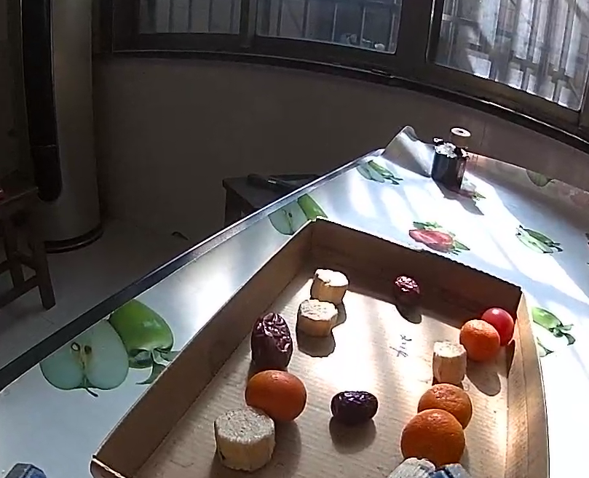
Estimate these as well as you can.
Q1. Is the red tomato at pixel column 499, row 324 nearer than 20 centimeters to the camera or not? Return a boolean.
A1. false

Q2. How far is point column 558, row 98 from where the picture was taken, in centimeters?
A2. 127.9 centimeters

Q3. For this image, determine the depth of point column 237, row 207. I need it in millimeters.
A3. 1359 millimeters

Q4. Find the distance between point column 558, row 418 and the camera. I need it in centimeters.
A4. 27.3 centimeters

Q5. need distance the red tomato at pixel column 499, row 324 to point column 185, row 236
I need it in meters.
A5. 1.809 meters

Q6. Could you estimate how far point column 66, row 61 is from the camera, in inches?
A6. 61.5 inches

